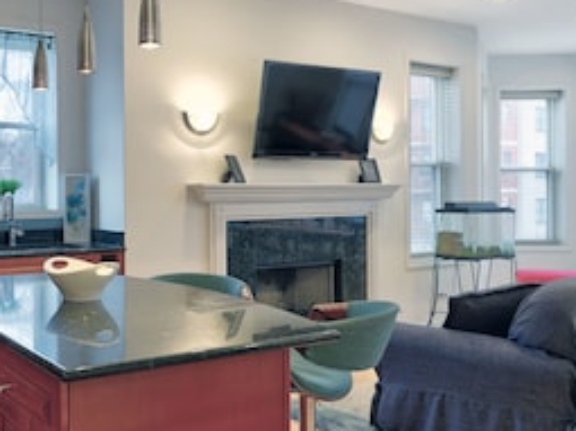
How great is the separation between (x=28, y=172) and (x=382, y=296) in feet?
10.7

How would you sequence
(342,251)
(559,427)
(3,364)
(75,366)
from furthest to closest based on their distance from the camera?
(342,251), (559,427), (3,364), (75,366)

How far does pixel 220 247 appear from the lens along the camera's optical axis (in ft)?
15.7

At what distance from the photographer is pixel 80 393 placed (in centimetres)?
138

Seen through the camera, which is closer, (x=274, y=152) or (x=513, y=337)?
(x=513, y=337)

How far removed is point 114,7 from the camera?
4.36 m

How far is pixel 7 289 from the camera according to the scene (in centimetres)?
227

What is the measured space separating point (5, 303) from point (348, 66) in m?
4.38

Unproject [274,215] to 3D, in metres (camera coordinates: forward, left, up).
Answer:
(5.15, 0.14, 0.00)

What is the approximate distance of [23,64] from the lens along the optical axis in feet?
14.6

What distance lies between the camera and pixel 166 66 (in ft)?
14.9

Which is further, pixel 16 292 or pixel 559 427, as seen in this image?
pixel 559 427

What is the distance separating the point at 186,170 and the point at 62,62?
4.06 ft

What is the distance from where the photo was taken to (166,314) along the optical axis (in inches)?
77.6

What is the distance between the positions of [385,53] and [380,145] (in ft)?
2.69

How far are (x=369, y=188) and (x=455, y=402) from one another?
2.79 m

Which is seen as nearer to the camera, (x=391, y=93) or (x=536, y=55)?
(x=391, y=93)

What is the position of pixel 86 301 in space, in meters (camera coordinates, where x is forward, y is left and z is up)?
(2.09, 0.66, -0.28)

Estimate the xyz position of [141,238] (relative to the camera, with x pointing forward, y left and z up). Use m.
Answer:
(4.42, 1.01, -0.16)

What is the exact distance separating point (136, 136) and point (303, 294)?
200cm

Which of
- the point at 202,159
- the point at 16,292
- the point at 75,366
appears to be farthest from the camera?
the point at 202,159

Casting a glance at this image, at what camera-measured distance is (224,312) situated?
2.05m

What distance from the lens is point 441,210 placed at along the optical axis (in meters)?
6.69
